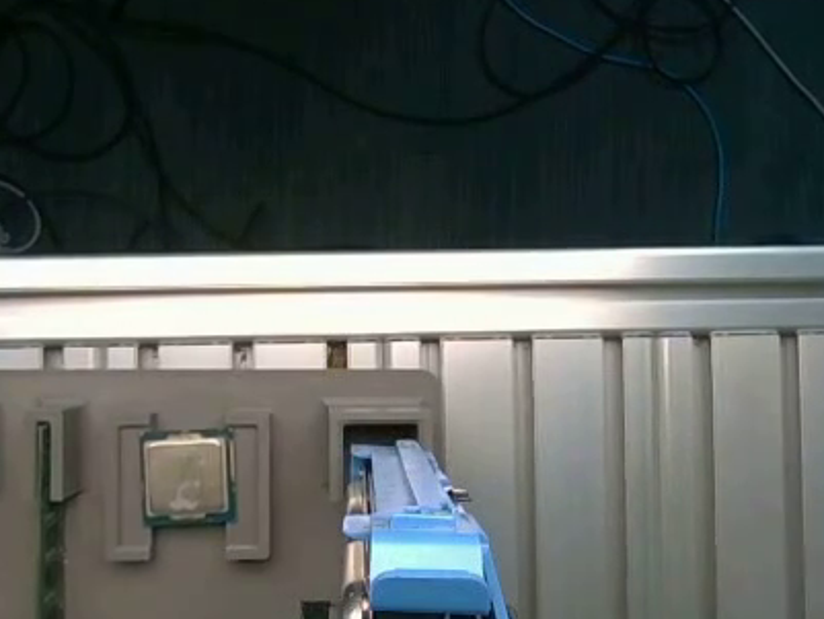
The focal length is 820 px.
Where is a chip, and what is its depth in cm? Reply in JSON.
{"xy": [188, 480], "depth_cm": 32.2}
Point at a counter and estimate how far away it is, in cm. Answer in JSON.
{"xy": [740, 502], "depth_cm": 35.2}
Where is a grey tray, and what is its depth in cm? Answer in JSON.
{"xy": [270, 611], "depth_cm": 33.2}
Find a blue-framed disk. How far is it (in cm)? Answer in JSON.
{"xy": [422, 593], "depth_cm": 12.1}
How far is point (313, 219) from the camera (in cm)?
119.5
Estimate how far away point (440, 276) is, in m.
0.349
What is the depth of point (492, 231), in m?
1.207
